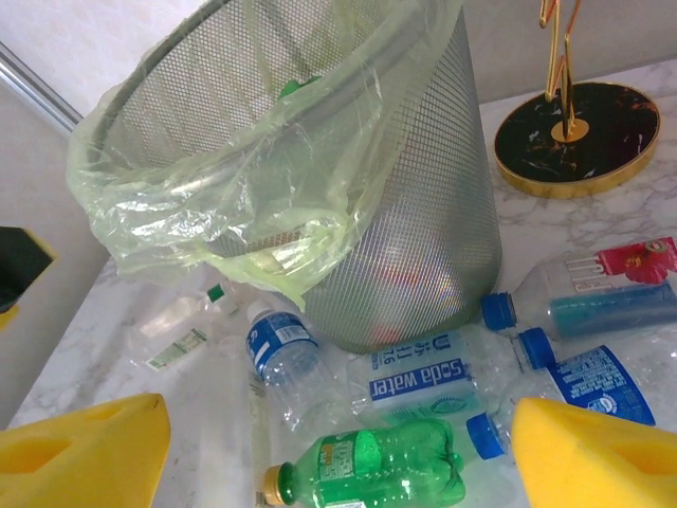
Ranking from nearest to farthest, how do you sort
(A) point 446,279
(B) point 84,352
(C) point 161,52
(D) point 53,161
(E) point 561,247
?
(A) point 446,279, (C) point 161,52, (E) point 561,247, (B) point 84,352, (D) point 53,161

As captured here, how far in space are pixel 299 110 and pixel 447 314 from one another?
0.749 ft

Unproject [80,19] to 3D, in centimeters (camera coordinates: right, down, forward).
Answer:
(-38.1, -35.3, 61.1)

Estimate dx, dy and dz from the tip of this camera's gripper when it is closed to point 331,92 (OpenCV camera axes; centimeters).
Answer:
(-0.3, -10.2, 7.4)

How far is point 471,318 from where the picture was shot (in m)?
0.362

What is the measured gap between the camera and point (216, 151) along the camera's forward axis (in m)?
0.179

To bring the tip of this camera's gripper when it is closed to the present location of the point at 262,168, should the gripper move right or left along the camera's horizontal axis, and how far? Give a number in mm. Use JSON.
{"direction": "left", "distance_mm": 32}

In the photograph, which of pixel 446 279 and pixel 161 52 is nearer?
pixel 446 279

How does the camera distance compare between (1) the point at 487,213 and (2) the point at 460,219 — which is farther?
(1) the point at 487,213

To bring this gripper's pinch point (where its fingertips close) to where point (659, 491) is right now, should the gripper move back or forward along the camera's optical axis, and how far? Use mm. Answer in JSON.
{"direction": "back", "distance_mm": 37}

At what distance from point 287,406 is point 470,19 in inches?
18.93

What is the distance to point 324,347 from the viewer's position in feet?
1.335

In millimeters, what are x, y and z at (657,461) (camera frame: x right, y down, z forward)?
(54, 35, 70)

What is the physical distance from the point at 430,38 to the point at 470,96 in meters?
0.085

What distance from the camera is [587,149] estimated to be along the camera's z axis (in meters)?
0.415

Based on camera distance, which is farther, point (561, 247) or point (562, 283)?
point (561, 247)

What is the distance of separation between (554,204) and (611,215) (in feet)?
0.169

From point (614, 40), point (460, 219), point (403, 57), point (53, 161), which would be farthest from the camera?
point (53, 161)

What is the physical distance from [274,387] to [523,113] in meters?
0.410

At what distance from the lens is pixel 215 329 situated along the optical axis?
51.5cm

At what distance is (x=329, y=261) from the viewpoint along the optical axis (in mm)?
235

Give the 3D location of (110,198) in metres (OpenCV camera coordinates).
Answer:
(-0.106, -0.028, 0.193)

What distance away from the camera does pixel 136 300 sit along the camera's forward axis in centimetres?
65.6

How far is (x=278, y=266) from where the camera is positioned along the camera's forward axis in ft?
0.782

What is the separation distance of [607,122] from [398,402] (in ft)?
1.162

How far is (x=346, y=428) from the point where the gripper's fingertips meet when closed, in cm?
27.0

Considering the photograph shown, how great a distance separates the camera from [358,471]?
29.9 centimetres
